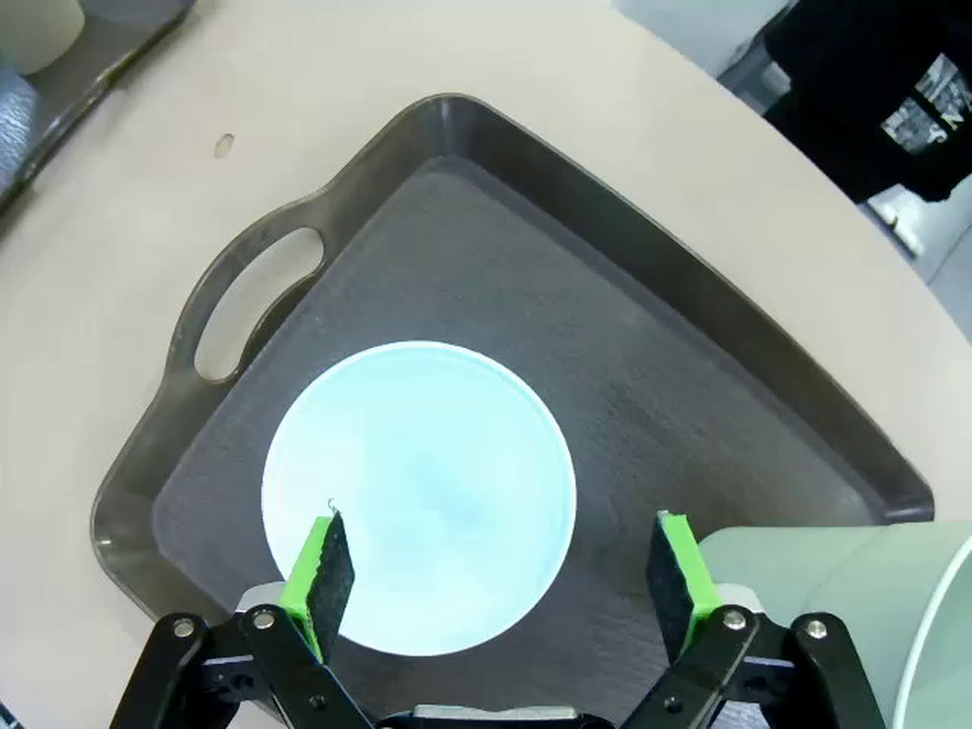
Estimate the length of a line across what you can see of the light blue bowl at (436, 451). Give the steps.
Actual size ≈ 11.3 cm
Edge pixels: (311, 383), (531, 608)
Apparent size = √((531 - 311)² + (608 - 383)²) = 315 px
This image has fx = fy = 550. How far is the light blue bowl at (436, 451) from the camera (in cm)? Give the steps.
Distance = focal length · actual size / apparent size = 550 · 11.3 / 315 = 19.7 cm
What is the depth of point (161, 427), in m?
0.217
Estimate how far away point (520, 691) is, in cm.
23.2
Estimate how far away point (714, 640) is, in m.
0.083
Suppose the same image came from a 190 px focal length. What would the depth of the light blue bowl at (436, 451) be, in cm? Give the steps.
Distance = focal length · actual size / apparent size = 190 · 11.3 / 315 = 6.8 cm
